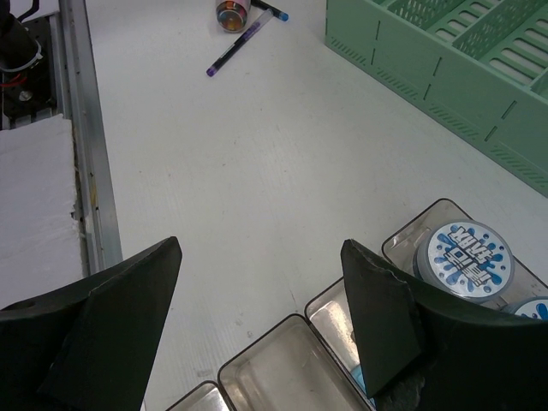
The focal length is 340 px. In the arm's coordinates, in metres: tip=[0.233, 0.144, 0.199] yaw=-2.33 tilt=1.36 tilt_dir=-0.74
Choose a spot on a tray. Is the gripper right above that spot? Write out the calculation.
Tray: at (286, 372)
Where the gripper would land: (283, 317)
Gap right in the picture ~ 0.002 m
Gap up in the picture ~ -0.047 m
Picture right, in the arm's axes = (cos(yaw), sin(yaw)) = (cos(-2.33), sin(-2.33)) = (-0.688, -0.725)
Picture up, in the arm's axes = (-sin(yaw), cos(yaw)) = (0.725, -0.688)
Move = gap right * picture right + gap up * picture up = 0.002 * (-0.688, -0.725) + (-0.047) * (0.725, -0.688) = (-0.035, 0.031) m
New position = tip + move = (0.233, 0.144) + (-0.035, 0.031) = (0.198, 0.175) m
Distance to move = sqrt((-0.035)**2 + 0.031**2) = 0.047 m
Lined up (within 0.02 m)? 0.047 >= 0.02, so no
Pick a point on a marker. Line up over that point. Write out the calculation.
Marker: at (263, 19)
Where the gripper would land: (283, 317)
Gap right in the picture ~ -0.025 m
Gap up in the picture ~ 0.416 m
Picture right, in the arm's axes = (cos(yaw), sin(yaw)) = (cos(-2.33), sin(-2.33)) = (-0.688, -0.725)
Picture up, in the arm's axes = (-sin(yaw), cos(yaw)) = (0.725, -0.688)
Move = gap right * picture right + gap up * picture up = -0.025 * (-0.688, -0.725) + 0.416 * (0.725, -0.688) = (0.319, -0.268) m
New position = tip + move = (0.233, 0.144) + (0.319, -0.268) = (0.552, -0.124) m
Distance to move = sqrt(0.319**2 + (-0.268)**2) = 0.417 m
Lined up already (within 0.02 m)? 0.417 >= 0.02, so no
